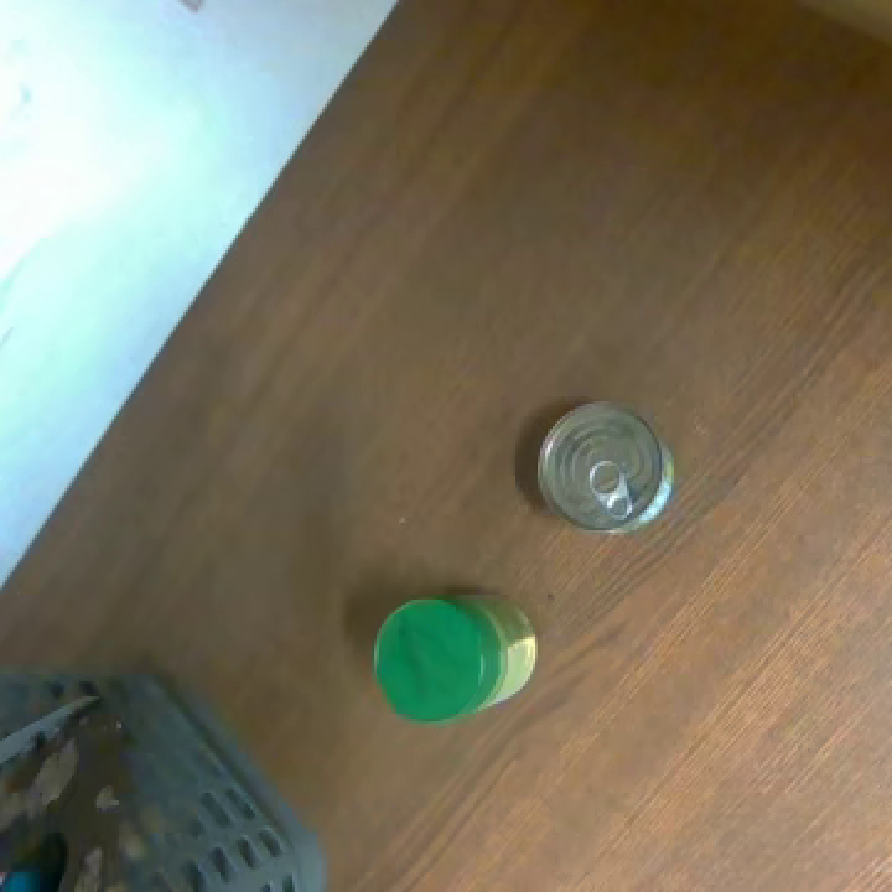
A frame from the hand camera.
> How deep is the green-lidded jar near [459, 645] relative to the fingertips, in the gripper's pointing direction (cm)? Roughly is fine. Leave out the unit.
27
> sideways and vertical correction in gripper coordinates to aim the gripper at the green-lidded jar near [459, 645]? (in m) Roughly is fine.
left 0.05, down 0.20
